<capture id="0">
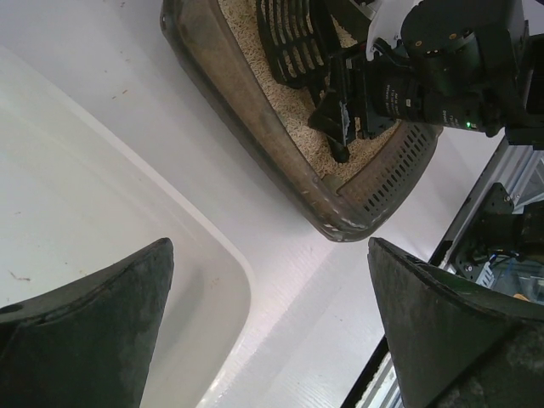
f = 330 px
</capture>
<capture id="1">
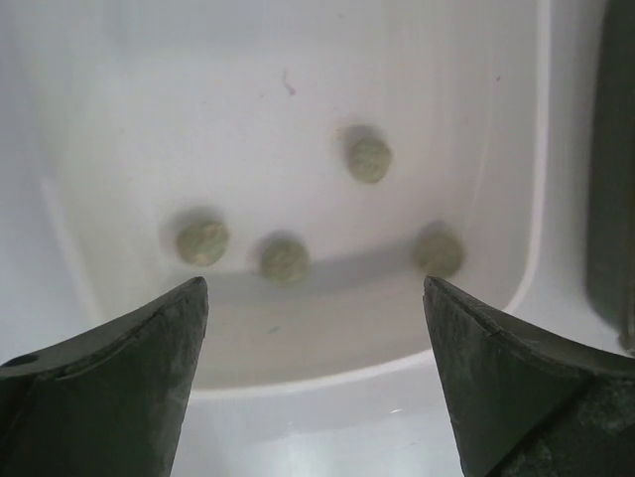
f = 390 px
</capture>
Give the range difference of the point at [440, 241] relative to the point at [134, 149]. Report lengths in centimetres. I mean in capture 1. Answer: Around 4 centimeters
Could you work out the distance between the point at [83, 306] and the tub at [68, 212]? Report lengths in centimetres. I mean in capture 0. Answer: Around 28 centimeters
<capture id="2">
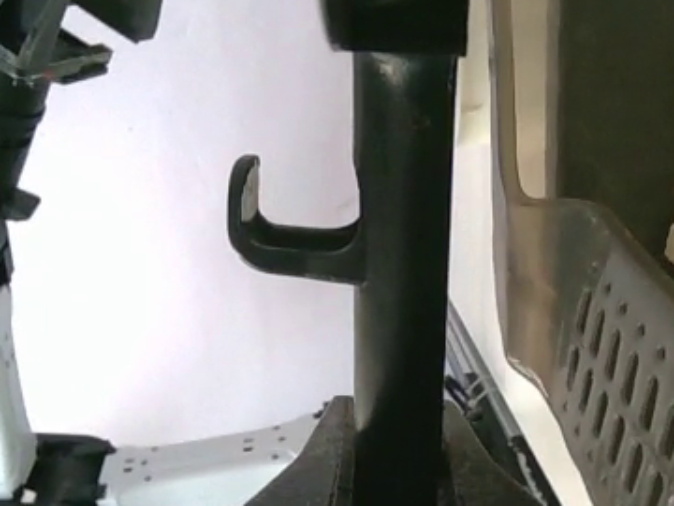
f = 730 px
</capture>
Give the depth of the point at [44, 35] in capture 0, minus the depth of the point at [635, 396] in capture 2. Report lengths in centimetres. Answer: 17 centimeters
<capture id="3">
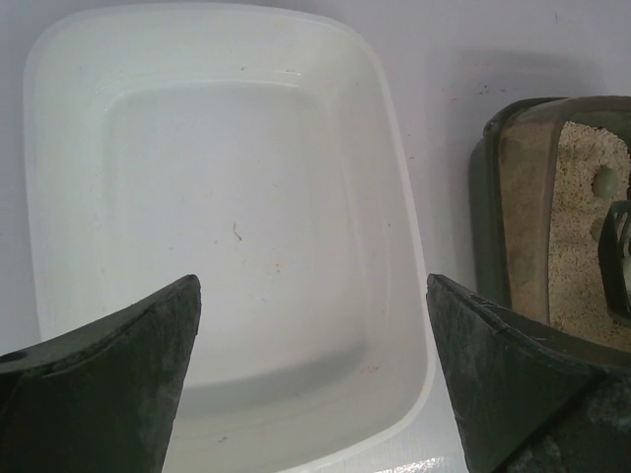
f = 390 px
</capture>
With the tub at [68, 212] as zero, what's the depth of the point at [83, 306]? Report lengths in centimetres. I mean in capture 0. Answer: Around -24 centimeters
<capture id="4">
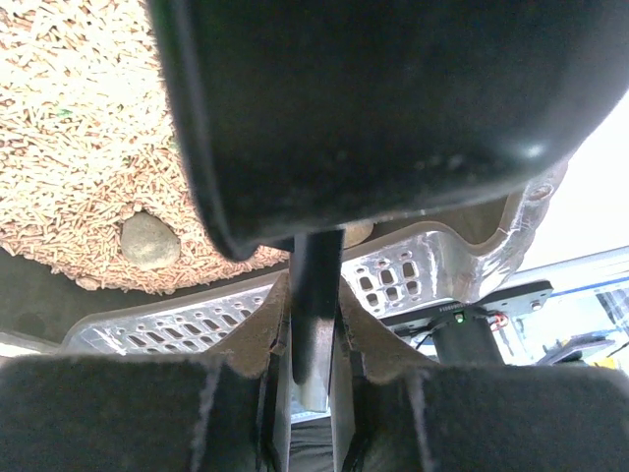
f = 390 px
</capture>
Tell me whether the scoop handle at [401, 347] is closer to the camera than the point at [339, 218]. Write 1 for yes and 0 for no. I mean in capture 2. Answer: 1
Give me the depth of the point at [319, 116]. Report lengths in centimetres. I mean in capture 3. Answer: Around 39 centimeters
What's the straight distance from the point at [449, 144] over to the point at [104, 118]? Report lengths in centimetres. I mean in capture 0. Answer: Around 54 centimeters
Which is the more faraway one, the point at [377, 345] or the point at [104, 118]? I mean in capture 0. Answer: The point at [377, 345]
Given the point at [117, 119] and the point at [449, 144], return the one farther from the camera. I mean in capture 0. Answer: The point at [449, 144]
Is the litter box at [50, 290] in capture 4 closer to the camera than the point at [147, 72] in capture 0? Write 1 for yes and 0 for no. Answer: 1
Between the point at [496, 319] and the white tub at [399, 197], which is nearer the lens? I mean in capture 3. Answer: The point at [496, 319]
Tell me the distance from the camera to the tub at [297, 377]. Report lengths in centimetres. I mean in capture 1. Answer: Around 24 centimeters
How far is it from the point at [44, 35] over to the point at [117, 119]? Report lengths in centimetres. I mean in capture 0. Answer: Around 10 centimeters
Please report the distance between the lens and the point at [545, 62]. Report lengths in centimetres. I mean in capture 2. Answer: Around 21 centimeters
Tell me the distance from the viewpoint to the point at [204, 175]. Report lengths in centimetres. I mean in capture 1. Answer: Around 27 centimeters
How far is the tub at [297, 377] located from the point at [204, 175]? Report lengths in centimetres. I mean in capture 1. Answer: Around 15 centimeters
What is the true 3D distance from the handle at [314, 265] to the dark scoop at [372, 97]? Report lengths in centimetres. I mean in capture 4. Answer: Around 5 centimeters
